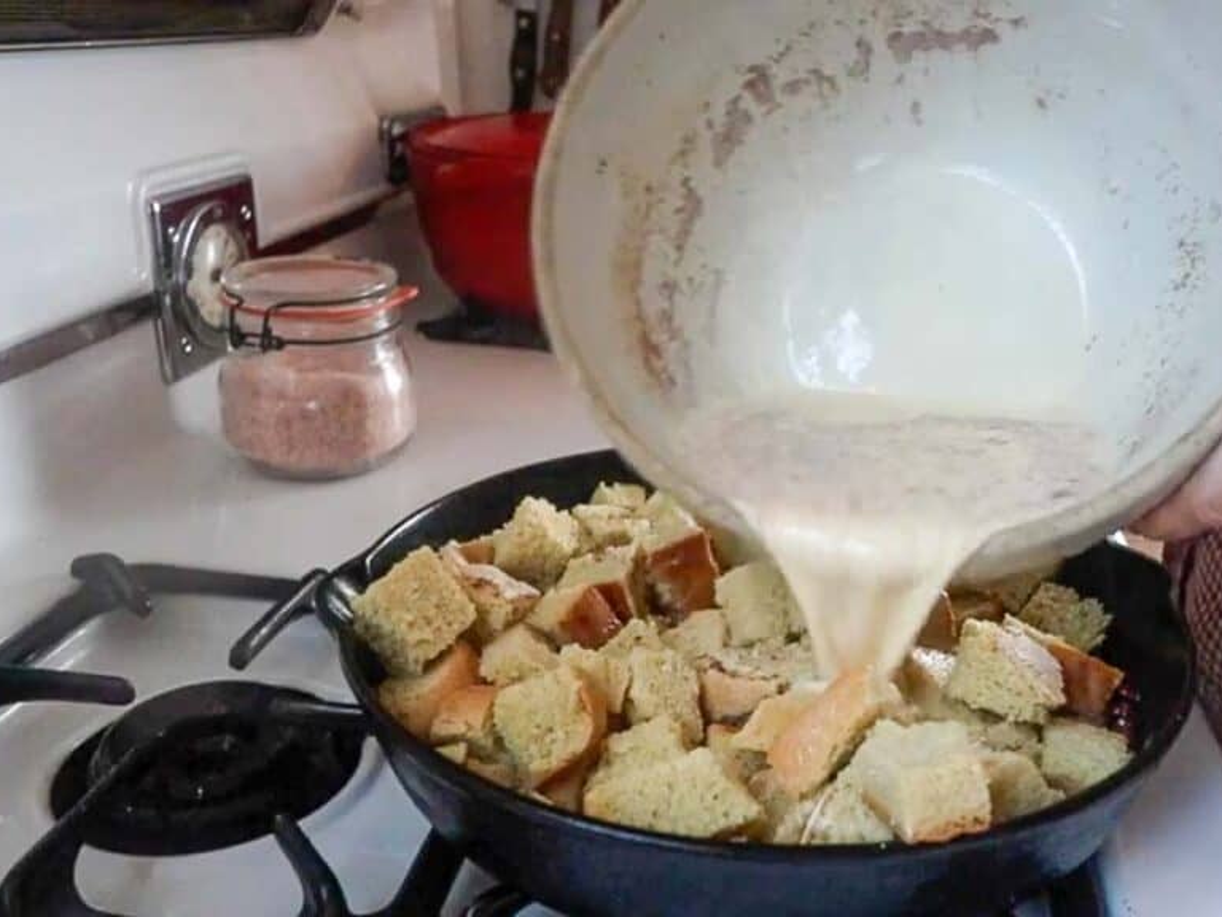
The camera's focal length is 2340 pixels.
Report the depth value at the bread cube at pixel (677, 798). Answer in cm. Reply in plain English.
The distance from the camera to the bread cube at pixel (677, 798) is 72.9 cm.

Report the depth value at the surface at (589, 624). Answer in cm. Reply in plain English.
The distance from the camera to the surface at (589, 624) is 84.5 cm.

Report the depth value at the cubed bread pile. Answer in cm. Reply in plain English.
The distance from the camera to the cubed bread pile is 81.2 cm.

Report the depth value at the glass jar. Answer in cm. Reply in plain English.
The distance from the camera to the glass jar is 102.8 cm.

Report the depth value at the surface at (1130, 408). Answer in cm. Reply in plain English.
The distance from the camera to the surface at (1130, 408) is 80.7 cm.

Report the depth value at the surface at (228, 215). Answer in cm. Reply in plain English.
The distance from the camera to the surface at (228, 215) is 107.2 cm.

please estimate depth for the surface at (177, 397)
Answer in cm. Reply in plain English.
Seen from the camera, the surface at (177, 397) lies at a depth of 106.7 cm.

